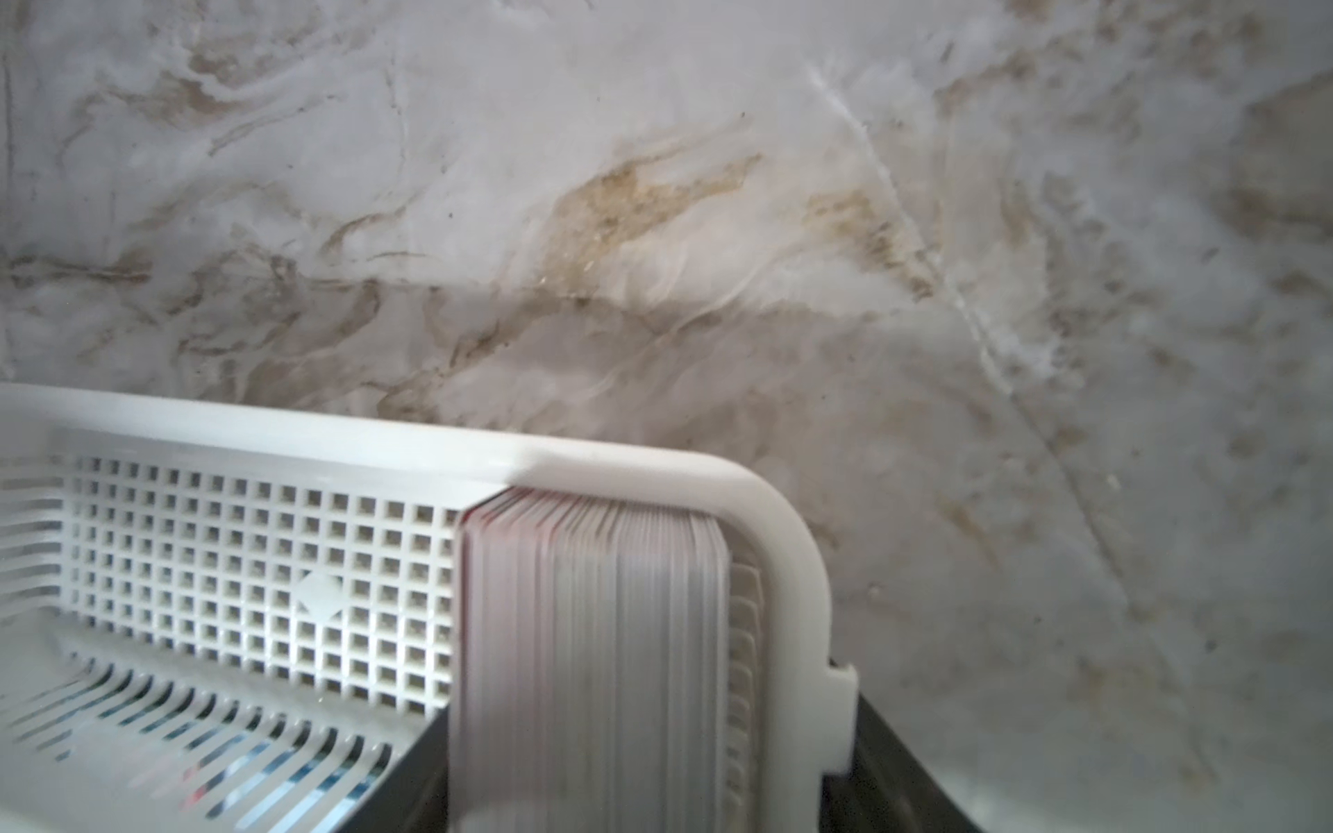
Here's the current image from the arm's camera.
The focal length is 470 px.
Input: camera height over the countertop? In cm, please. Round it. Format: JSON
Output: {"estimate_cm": 12}
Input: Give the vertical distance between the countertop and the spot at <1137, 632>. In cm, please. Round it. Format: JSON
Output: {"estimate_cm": 0}
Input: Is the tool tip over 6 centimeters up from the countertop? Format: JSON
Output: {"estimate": false}
